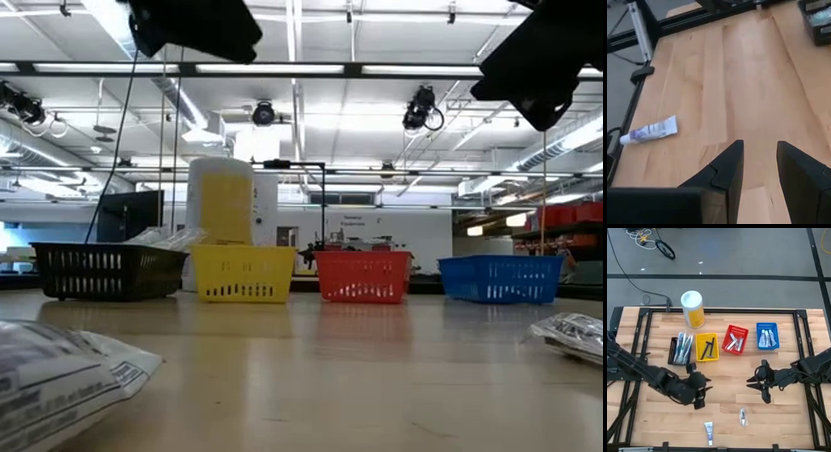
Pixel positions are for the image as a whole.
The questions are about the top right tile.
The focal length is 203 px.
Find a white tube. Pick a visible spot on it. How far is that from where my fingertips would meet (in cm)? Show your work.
Where the fingertips would meet: at (765, 148), depth ≈ 10.9 cm
White tube: at (649, 130), depth ≈ 34.3 cm
Forward = object depth - fingertip depth = 34.3 - 10.9 = 23.4 cm
Right of the fingertips ≈ -17.4 cm
Down from the fingertips ≈ 0.9 cm
Total distance = √(forward² + right² + down²) = √(23.4² + (-17.4)² + 0.9²) = 29.2 cm
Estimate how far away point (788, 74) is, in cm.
37.3
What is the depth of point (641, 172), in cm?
31.7
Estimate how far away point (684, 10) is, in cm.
65.1
